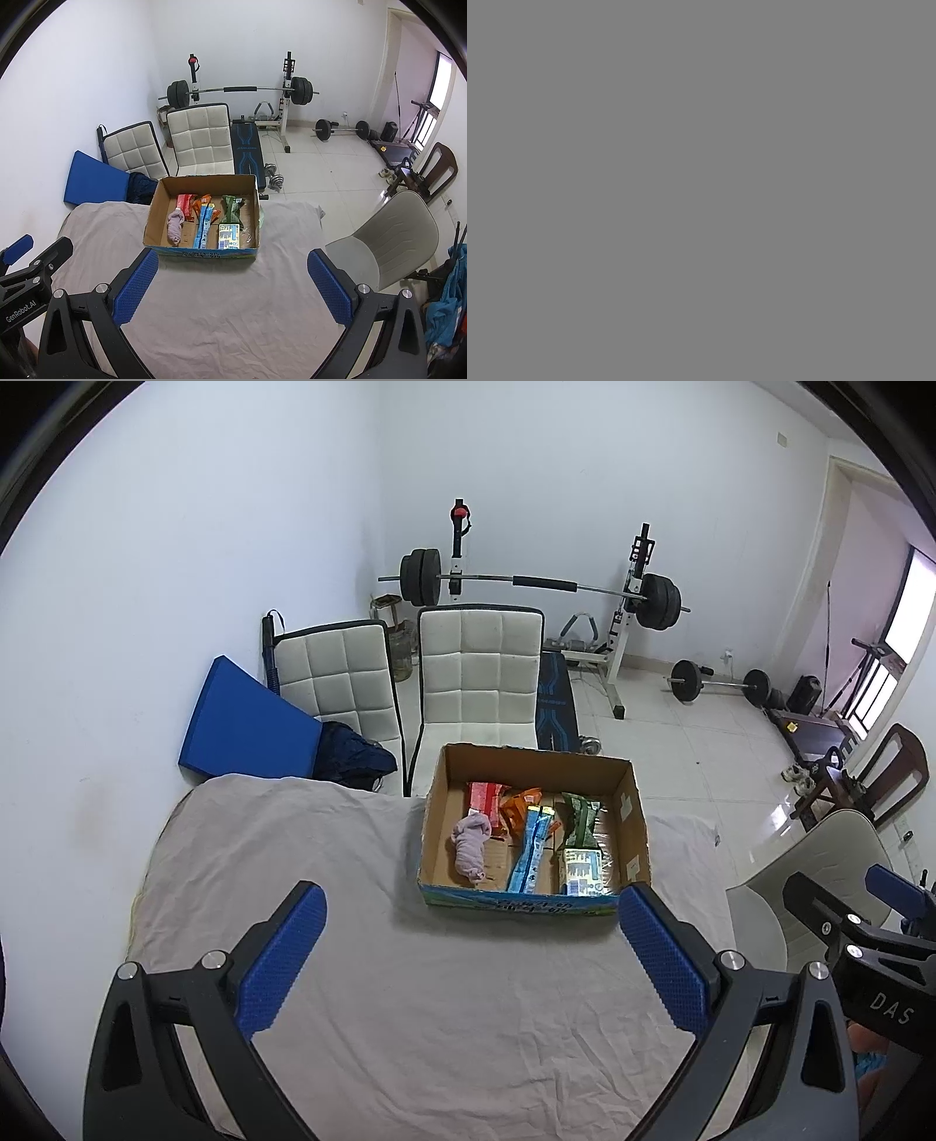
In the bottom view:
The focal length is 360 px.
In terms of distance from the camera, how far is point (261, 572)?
30.32 inches

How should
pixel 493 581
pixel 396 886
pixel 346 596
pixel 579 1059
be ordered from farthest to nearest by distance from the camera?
1. pixel 493 581
2. pixel 346 596
3. pixel 396 886
4. pixel 579 1059

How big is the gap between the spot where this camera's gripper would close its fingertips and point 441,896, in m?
0.379

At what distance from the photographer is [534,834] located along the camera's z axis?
0.539 m

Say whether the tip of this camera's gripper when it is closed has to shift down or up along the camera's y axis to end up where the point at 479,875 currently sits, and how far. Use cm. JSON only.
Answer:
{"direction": "down", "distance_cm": 10.4}

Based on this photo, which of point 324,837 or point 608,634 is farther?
point 608,634

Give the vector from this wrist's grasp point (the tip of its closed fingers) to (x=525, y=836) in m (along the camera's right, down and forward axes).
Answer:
(0.080, 0.055, 0.414)

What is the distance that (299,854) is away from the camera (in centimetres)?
55.9

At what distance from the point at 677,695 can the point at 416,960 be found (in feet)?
7.551

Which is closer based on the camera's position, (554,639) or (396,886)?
(396,886)

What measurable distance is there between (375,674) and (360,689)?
70mm

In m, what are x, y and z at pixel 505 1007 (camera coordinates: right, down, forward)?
(0.046, 0.327, 0.433)

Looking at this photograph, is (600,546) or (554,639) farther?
(554,639)

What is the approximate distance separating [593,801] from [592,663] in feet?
6.121

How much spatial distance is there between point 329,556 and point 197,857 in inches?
48.78

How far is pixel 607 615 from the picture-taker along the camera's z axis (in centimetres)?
189.3

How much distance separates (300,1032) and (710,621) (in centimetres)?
275.8

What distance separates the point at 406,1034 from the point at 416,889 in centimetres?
23.3

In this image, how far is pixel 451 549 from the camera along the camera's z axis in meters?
1.681

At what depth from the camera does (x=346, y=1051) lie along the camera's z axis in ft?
1.209

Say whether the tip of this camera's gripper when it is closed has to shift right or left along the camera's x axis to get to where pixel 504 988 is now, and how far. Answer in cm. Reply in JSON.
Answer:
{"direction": "right", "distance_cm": 4.4}

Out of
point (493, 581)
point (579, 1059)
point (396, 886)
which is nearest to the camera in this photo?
point (579, 1059)

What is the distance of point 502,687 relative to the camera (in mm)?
1128

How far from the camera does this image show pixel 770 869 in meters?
0.765

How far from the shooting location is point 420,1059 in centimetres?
37.6

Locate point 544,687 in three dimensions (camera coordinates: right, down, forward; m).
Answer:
(0.358, -0.466, 1.748)

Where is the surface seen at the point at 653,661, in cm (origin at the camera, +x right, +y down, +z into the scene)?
(124.8, -80.8, 216.3)
